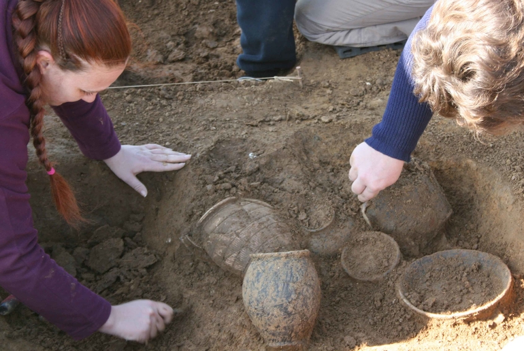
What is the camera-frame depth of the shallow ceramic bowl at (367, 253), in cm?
243.6
